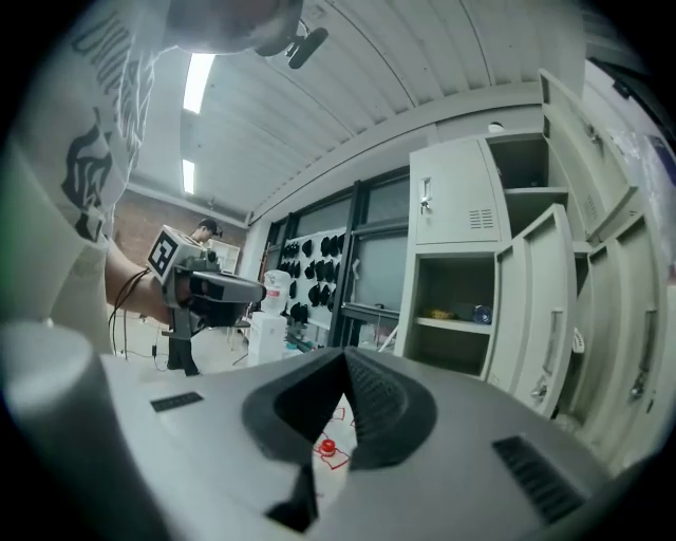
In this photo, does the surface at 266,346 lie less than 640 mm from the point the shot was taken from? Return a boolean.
False
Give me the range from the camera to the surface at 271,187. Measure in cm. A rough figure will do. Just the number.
271
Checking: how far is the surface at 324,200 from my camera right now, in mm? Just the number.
2369
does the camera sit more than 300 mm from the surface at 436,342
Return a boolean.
True
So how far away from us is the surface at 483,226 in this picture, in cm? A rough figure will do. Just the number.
36
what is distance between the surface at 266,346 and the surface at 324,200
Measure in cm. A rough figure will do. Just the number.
214
